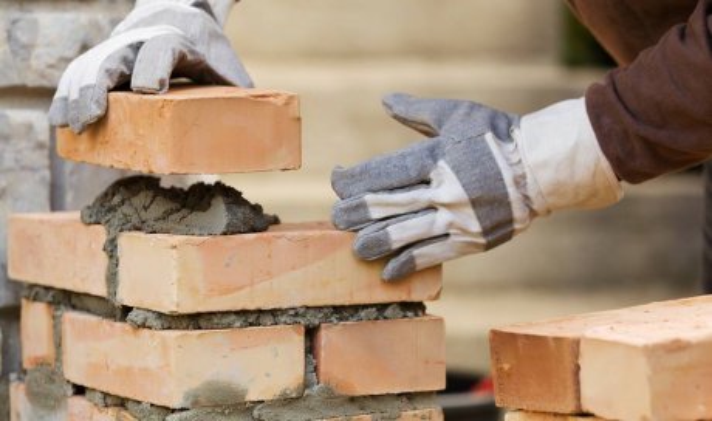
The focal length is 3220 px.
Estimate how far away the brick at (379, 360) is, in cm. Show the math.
Edge pixels: (315, 361), (445, 352)
True size ≈ 21.8 cm
Apparent size = √((445 − 315)² + (361 − 352)²) = 130 px
Distance = focal length × true size / apparent size = 3220 × 21.8 / 130 = 540.0 cm
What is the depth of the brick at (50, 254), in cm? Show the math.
Edge pixels: (6, 257), (106, 257)
True size ≈ 18.0 cm
Apparent size = 106 − 6 = 100 px
Distance = focal length × true size / apparent size = 3220 × 18.0 / 100 = 579.6 cm
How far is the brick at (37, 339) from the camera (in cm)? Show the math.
Edge pixels: (27, 300), (29, 369)
True size ≈ 12.9 cm
Apparent size = √((29 − 27)² + (369 − 300)²) = 69 px
Distance = focal length × true size / apparent size = 3220 × 12.9 / 69 = 602.0 cm
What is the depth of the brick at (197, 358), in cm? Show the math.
Edge pixels: (63, 355), (304, 372)
True size ≈ 39.1 cm
Apparent size = √((304 − 63)² + (372 − 355)²) = 242 px
Distance = focal length × true size / apparent size = 3220 × 39.1 / 242 = 520.3 cm
